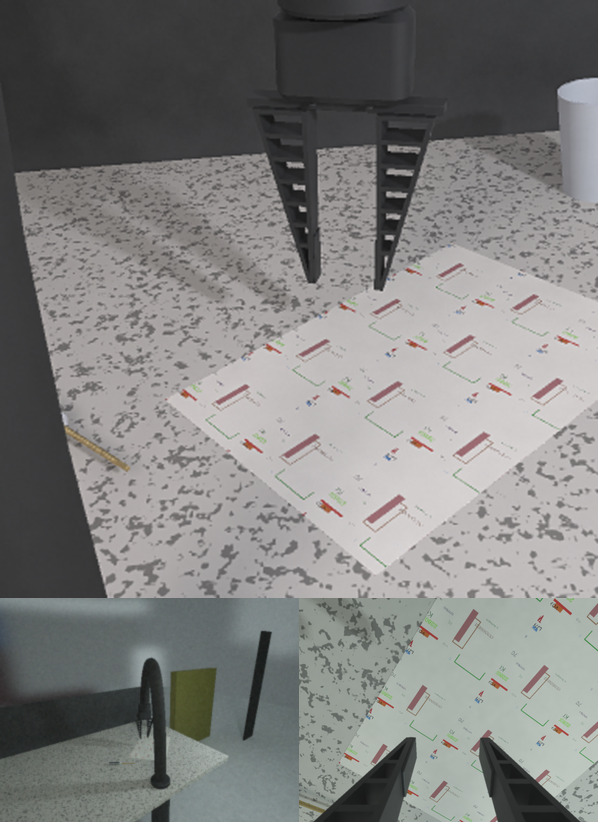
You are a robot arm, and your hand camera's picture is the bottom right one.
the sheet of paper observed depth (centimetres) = 18.1
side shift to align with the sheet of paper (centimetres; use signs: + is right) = 4.0
